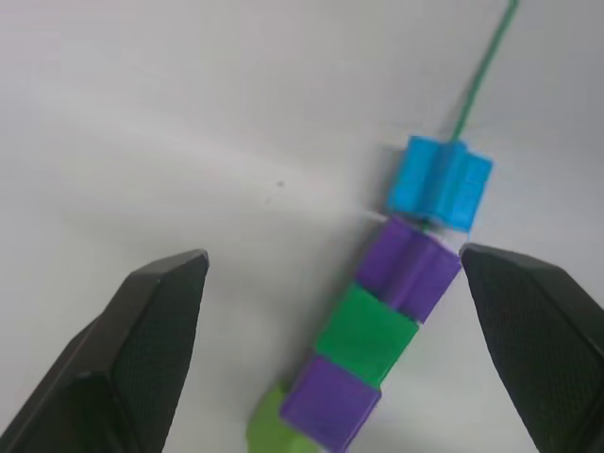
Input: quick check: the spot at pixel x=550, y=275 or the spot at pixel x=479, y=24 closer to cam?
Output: spot at pixel x=550, y=275
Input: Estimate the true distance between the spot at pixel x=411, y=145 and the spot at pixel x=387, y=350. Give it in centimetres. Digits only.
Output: 7
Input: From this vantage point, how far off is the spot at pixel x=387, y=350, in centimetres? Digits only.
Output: 13
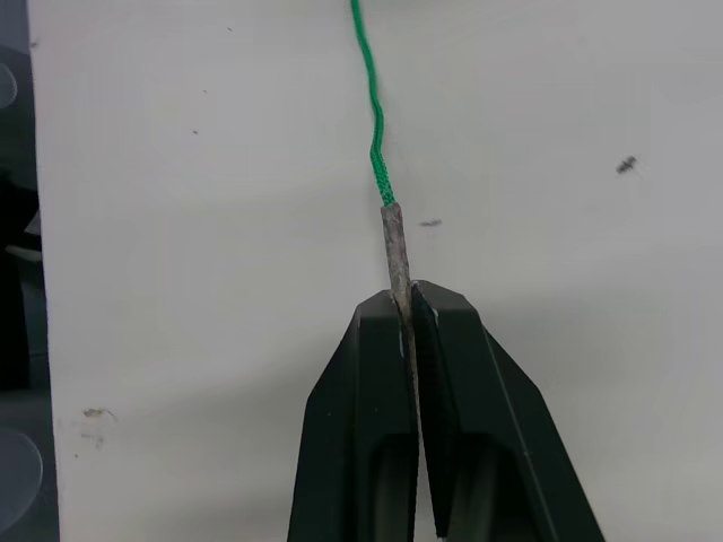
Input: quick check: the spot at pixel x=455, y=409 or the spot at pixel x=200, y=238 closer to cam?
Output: spot at pixel x=455, y=409
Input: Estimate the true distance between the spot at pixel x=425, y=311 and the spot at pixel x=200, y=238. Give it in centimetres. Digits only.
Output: 7
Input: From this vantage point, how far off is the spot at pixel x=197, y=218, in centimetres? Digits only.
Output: 12
